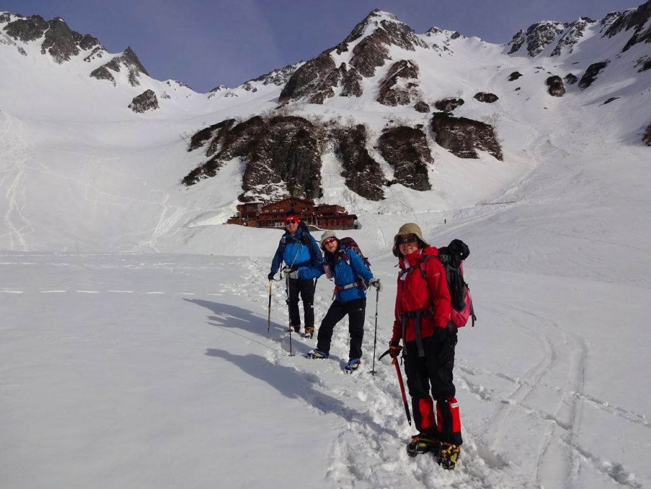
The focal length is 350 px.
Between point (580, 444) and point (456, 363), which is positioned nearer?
point (580, 444)

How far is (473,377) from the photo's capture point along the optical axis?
189 inches

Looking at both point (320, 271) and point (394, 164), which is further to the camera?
point (394, 164)

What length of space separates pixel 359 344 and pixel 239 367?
1.73m

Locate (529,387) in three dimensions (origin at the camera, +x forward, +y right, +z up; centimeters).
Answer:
(448, 264, -185)

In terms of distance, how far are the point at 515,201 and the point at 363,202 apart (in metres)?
18.0

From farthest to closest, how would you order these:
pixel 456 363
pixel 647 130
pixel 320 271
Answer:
pixel 647 130 > pixel 320 271 > pixel 456 363

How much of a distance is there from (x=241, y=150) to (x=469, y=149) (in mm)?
37143

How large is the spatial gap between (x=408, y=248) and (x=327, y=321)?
100 inches

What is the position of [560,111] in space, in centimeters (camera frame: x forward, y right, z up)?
(6706, 4551, 2566)

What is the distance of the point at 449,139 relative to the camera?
59.6m

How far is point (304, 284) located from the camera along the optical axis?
262 inches

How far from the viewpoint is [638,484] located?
2771 mm

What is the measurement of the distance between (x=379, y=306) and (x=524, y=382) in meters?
4.76

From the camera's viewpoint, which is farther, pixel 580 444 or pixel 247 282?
pixel 247 282

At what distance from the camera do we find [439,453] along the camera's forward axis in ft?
10.3

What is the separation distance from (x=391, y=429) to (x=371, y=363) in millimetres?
1746

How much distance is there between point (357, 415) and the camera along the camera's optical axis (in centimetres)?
372

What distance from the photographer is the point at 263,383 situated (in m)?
4.25

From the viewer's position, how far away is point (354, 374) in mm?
4875

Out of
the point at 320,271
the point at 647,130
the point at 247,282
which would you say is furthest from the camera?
the point at 647,130

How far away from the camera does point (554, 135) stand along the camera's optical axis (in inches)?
2212

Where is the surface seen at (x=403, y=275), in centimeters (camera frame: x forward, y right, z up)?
(339, 76, -31)
